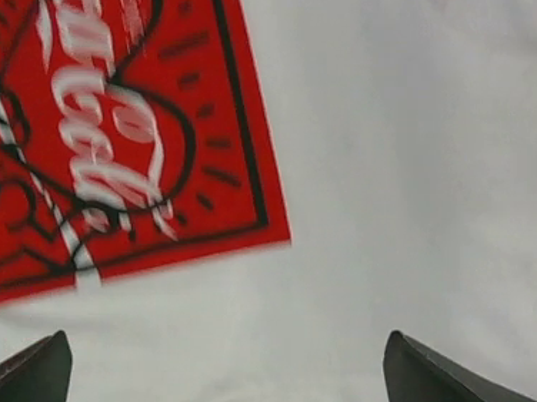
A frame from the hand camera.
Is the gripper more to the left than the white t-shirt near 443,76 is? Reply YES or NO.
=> YES
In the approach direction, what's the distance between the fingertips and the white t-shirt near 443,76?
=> 175 mm
